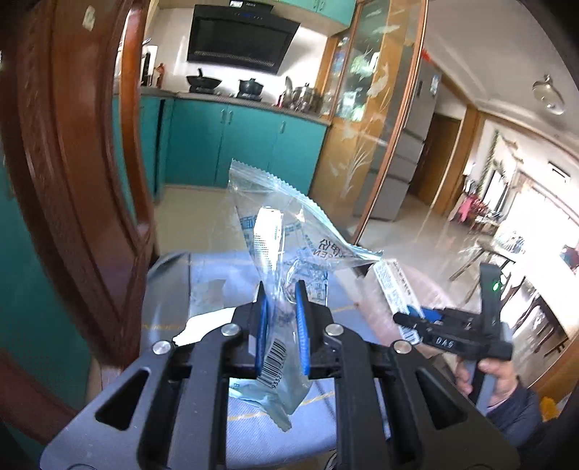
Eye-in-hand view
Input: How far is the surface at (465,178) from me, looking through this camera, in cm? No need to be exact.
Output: 319 cm.
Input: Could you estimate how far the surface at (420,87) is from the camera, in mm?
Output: 1460 mm.
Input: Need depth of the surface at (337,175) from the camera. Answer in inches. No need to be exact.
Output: 63 in.
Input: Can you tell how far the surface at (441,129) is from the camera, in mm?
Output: 3419 mm.
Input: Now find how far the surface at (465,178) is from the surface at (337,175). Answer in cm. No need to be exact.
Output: 368 cm.
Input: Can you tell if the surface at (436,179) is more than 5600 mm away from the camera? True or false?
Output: False.
